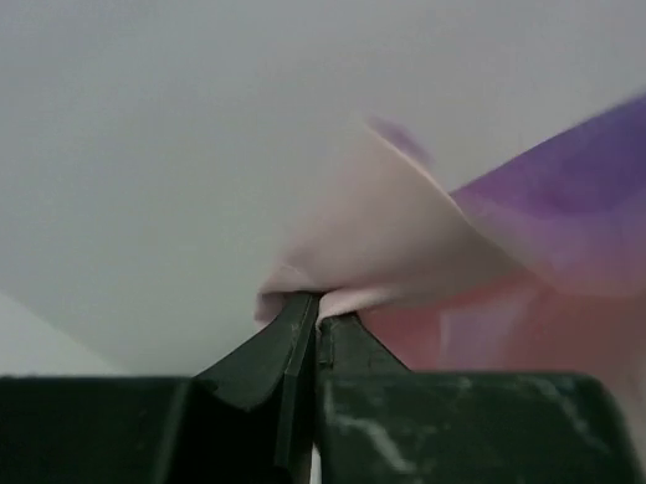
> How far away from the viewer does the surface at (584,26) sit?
0.645 metres
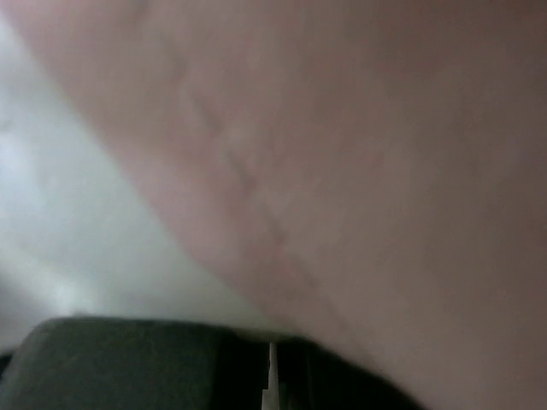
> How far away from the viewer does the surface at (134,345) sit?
0.032 metres
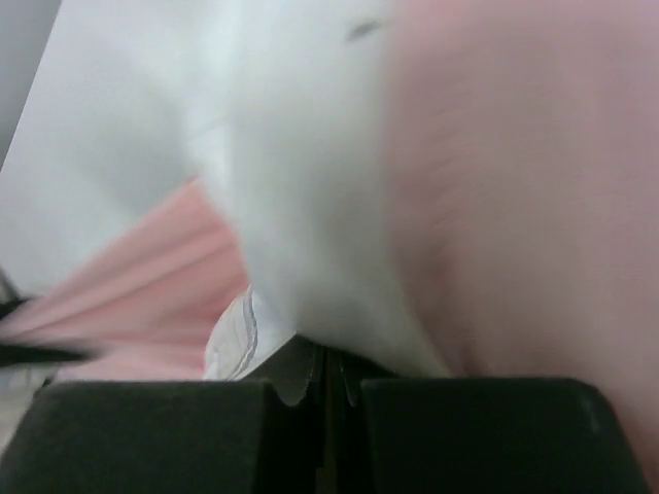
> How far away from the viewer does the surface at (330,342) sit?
0.102 metres
